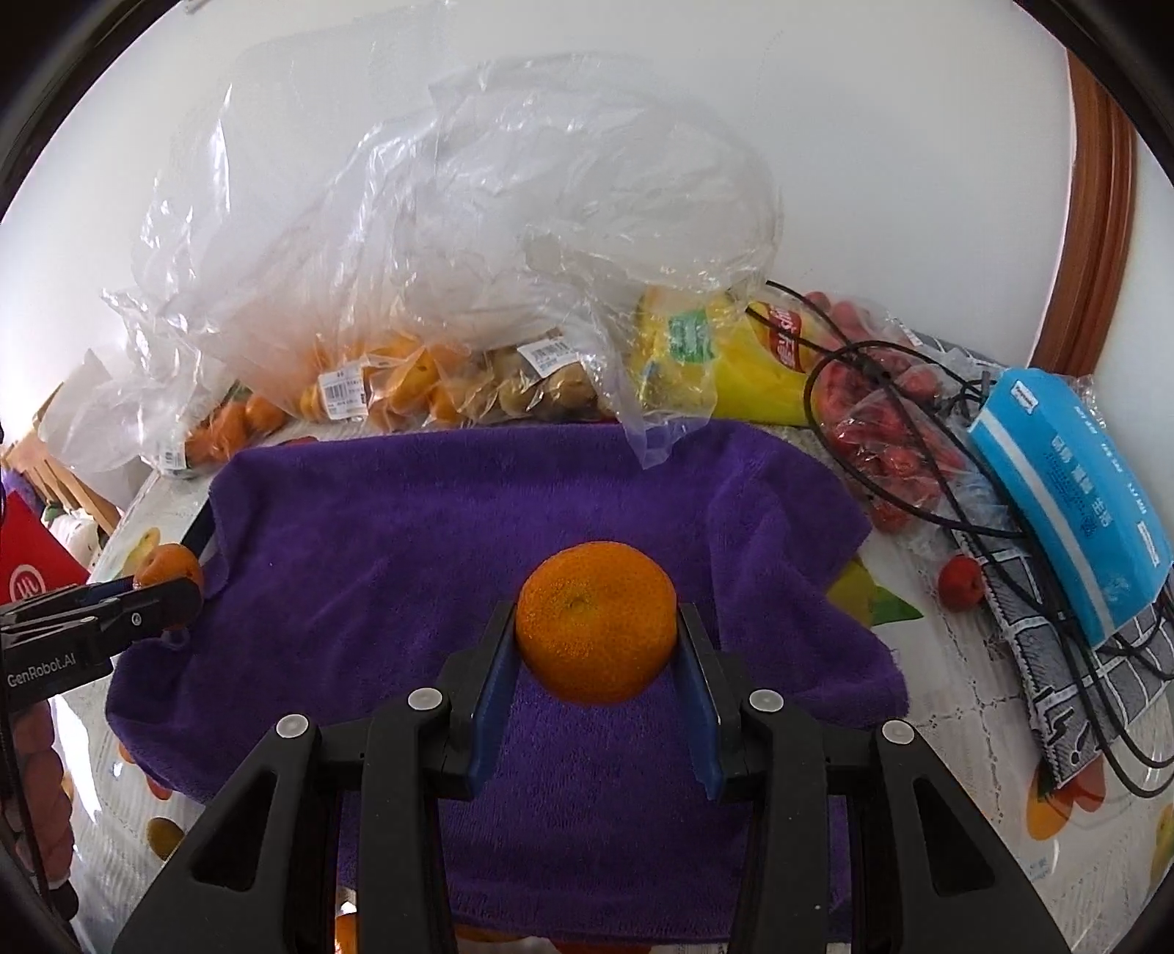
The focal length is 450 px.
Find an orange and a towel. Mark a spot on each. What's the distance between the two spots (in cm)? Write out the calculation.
Orange: at (596, 610), depth ≈ 9.7 cm
Towel: at (365, 561), depth ≈ 21.2 cm
Offset in the image plane ≈ 12.0 cm
Depth offset = 21.2 − 9.7 = 11.5 cm
Straight-line distance = √(offset in the image plane² + depth offset²) = √(12.0² + 11.5²) = 16.6 cm
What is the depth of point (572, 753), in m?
0.145
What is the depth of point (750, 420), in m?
0.247
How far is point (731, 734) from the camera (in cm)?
6.8
